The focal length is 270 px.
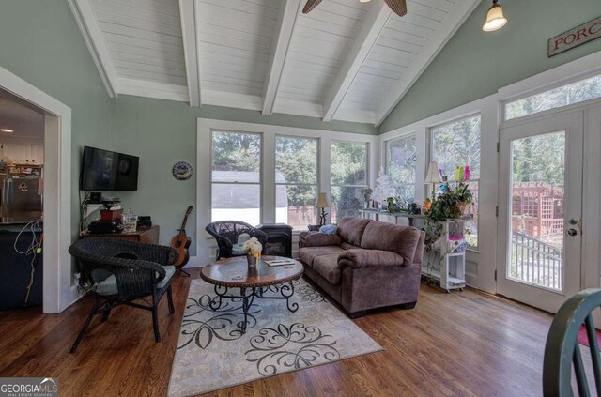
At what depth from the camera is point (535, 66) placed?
2.98 meters

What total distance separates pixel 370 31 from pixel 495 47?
1.58 meters

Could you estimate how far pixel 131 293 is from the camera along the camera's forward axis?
2277 millimetres

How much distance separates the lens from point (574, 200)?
2.71 m

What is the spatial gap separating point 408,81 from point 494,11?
7.22ft

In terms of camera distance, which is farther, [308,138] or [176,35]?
[308,138]

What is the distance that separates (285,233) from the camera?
15.0 ft

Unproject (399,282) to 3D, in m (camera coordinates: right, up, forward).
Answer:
(1.07, -0.91, 2.89)

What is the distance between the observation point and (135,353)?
83.6 inches

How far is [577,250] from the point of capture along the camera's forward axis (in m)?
2.69

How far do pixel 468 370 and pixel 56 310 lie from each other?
3.87m

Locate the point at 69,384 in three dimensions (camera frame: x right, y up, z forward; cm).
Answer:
(-153, -123, 178)

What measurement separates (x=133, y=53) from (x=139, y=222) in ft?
8.06

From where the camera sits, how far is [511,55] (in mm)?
3223

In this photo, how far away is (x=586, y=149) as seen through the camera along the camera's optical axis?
262cm

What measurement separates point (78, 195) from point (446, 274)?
4720 millimetres

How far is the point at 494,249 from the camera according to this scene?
3439 mm

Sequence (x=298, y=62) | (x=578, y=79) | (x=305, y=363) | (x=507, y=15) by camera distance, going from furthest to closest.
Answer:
(x=298, y=62), (x=507, y=15), (x=578, y=79), (x=305, y=363)

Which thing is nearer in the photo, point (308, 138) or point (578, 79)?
point (578, 79)

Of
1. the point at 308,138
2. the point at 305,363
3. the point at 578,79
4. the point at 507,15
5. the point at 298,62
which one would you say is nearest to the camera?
the point at 305,363

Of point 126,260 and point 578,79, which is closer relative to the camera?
point 126,260

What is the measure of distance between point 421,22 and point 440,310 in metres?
3.91

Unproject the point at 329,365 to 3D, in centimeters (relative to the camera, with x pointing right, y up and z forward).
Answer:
(21, -124, 199)
